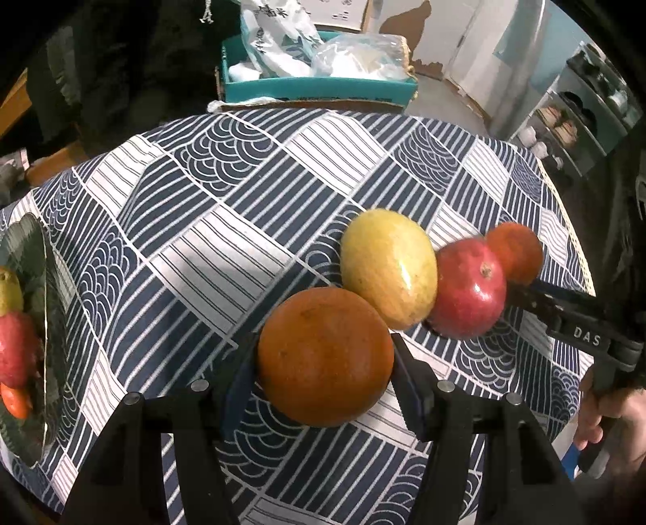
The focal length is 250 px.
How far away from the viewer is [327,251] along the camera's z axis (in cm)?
18.4

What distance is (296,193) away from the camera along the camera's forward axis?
0.19m

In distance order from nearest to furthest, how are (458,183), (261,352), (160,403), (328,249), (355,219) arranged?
(160,403) → (261,352) → (355,219) → (328,249) → (458,183)

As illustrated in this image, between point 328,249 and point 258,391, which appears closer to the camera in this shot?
point 258,391

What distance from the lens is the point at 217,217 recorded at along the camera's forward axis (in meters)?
0.17

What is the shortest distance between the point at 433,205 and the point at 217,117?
0.750 ft

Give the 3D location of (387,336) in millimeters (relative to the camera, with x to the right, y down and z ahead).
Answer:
(28, 27, 100)

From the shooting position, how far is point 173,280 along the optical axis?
0.14 m

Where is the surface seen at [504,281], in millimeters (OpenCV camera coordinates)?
(134, 7, 144)

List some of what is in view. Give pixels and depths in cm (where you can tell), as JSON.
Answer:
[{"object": "yellow mango", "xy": [388, 267], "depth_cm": 12.4}, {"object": "patterned cloth", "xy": [226, 225], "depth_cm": 16.9}, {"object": "dark plate", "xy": [40, 258]}, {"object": "red apple", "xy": [468, 288], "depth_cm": 13.7}]

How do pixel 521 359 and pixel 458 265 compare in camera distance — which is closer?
pixel 458 265

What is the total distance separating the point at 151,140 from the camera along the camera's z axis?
0.556 ft

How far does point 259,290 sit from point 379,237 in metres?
0.08

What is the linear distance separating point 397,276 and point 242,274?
9.9cm

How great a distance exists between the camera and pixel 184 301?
0.456 ft

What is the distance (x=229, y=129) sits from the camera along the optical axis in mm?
187

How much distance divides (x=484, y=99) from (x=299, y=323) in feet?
5.94

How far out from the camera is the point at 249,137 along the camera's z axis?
0.19 meters
